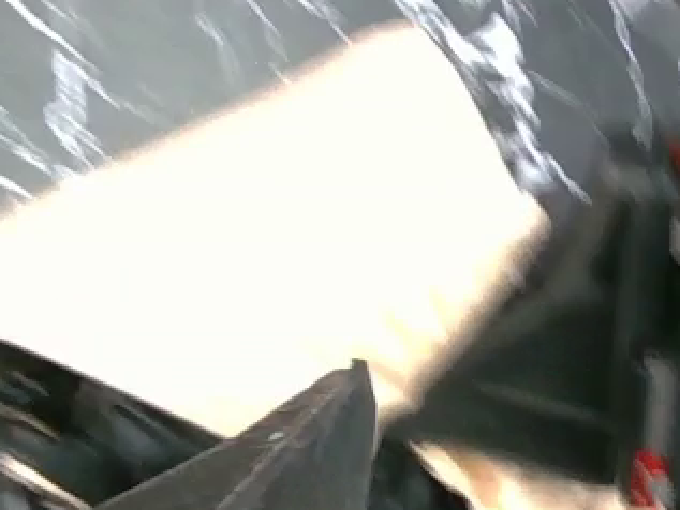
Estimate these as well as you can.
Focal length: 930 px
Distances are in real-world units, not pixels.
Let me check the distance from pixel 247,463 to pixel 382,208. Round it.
approx 15 cm
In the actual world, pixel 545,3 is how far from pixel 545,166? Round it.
roughly 7 cm
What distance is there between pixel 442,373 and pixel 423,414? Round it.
2 cm or so.
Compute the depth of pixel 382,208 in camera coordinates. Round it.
It's roughly 25 cm from the lens.
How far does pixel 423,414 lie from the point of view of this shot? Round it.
Approximately 28 cm.
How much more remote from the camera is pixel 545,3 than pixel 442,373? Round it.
It's 8 cm farther away.
